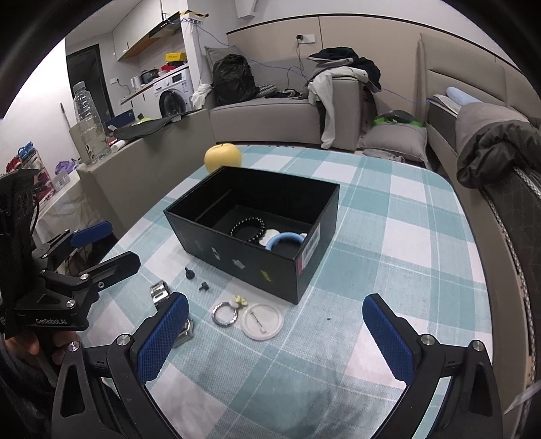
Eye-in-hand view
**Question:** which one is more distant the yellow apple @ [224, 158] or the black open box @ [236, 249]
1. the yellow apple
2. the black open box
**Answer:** 1

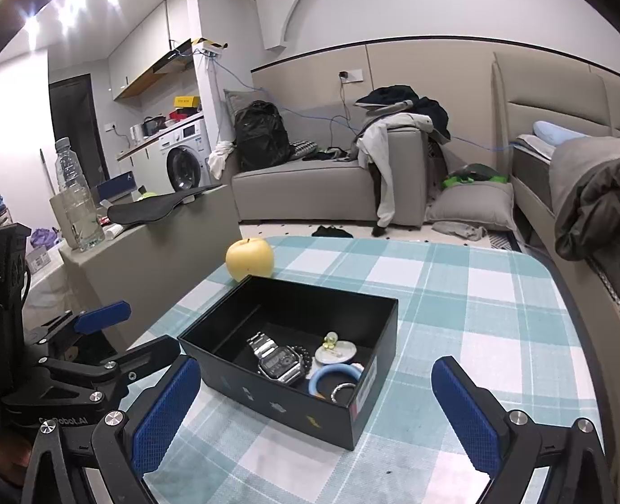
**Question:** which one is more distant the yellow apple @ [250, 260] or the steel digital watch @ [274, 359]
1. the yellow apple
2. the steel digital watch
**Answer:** 1

